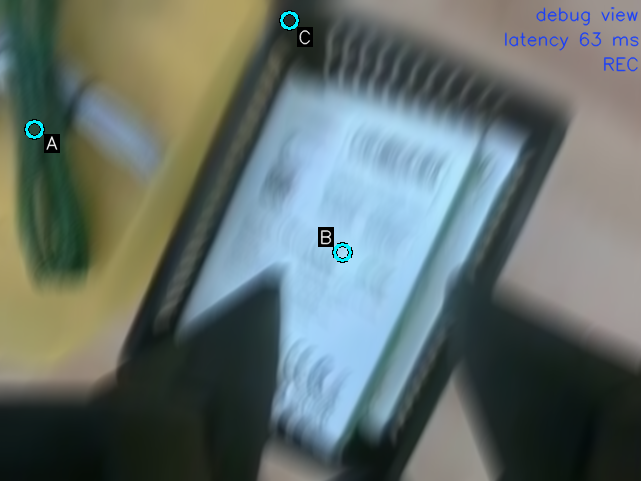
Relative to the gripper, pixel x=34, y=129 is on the left.
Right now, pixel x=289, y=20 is 11 cm from the gripper tips.
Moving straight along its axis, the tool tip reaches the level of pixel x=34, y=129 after 11 cm.
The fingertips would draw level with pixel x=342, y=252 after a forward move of 6 cm.
